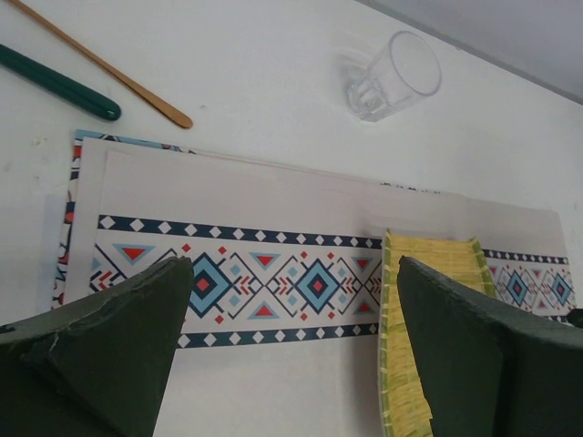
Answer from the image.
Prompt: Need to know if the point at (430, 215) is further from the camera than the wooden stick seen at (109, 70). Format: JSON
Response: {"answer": true}

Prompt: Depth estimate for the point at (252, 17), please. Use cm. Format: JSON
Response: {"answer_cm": 33.0}

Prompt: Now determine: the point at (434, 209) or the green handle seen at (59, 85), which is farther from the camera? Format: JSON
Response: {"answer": "point at (434, 209)"}

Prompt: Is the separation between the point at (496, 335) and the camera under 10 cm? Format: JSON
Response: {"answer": true}

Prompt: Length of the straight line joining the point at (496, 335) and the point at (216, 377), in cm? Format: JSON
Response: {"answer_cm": 21.5}

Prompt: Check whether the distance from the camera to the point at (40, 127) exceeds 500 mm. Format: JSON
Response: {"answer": false}

